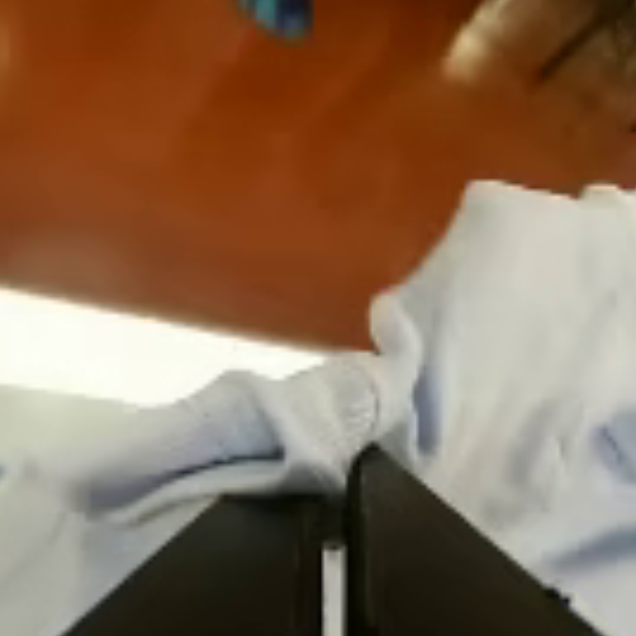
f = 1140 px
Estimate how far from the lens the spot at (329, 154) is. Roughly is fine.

Close to 239 centimeters.

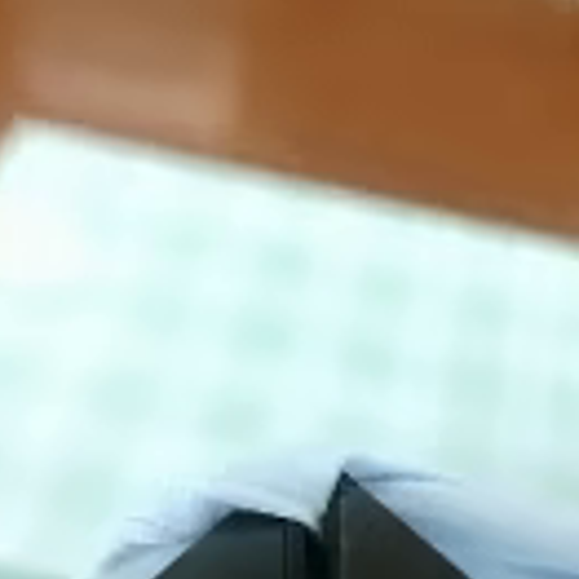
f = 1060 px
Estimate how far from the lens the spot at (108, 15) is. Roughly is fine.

Close to 95 centimeters.

